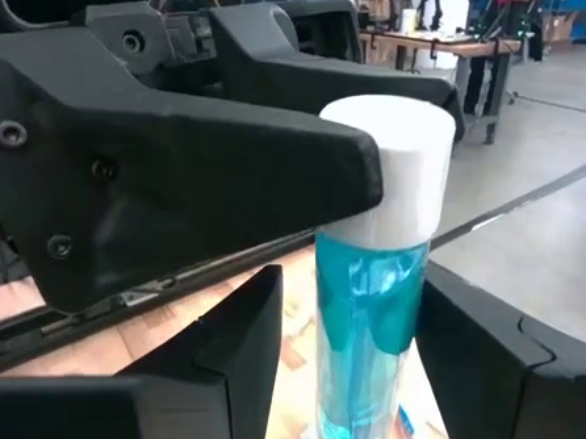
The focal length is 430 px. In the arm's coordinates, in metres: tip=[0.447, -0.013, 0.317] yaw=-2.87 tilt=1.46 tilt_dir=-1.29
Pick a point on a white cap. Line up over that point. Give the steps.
White cap: at (410, 125)
Going straight down, the gripper lands at: (354, 286)
Gap right in the image ≈ 0.007 m
Gap up in the image ≈ -0.025 m, ignoring height (the point only appears above the landing spot because of the viewpoint)
Image right, in the arm's axes = (cos(yaw), sin(yaw)) = (cos(-2.87), sin(-2.87)) = (-0.963, -0.268)
Image up, in the arm's axes = (-sin(yaw), cos(yaw)) = (0.268, -0.963)
Move = gap right · image right + gap up · image up = 0.007 · (-0.963, -0.268) + (-0.025) · (0.268, -0.963) = (-0.013, 0.022) m
Goal = tip + move = (0.447, -0.013) + (-0.013, 0.022) = (0.434, 0.009) m
Length of the move = √((-0.013)² + 0.022²) = 0.026 m
Lined up before the move (within 0.02 m)? 0.026 ≥ 0.02, so no
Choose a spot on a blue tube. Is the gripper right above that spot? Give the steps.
Blue tube: at (369, 277)
Going straight down, the gripper lands at: (354, 286)
Gap right in the image ≈ 0.001 m
Gap up in the image ≈ -0.027 m, ignoring height (the point only appears above the landing spot because of the viewpoint)
Image right, in the arm's axes = (cos(yaw), sin(yaw)) = (cos(-2.87), sin(-2.87)) = (-0.963, -0.268)
Image up, in the arm's axes = (-sin(yaw), cos(yaw)) = (0.268, -0.963)
Move = gap right · image right + gap up · image up = 0.001 · (-0.963, -0.268) + (-0.027) · (0.268, -0.963) = (-0.008, 0.026) m
Goal = tip + move = (0.447, -0.013) + (-0.008, 0.026) = (0.439, 0.013) m
Length of the move = √((-0.008)² + 0.026²) = 0.027 m
Lined up (within 0.02 m)? 0.027 ≥ 0.02, so no
